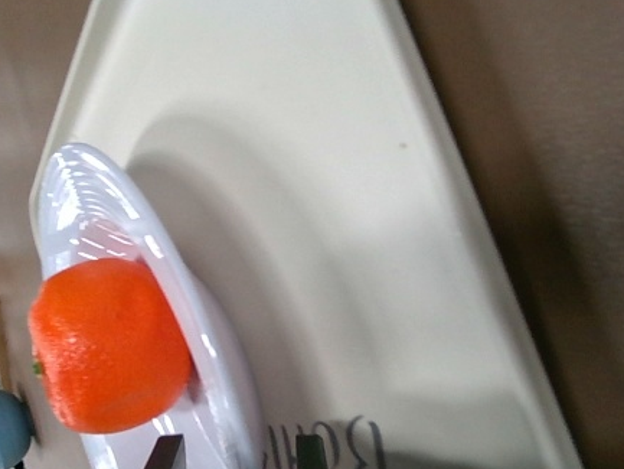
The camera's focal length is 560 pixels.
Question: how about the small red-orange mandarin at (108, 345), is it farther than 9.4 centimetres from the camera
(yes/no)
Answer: yes

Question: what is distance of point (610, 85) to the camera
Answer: 9.6 centimetres

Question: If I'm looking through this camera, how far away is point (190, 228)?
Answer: 22.5 centimetres

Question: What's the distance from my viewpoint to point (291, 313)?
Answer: 18.0 centimetres

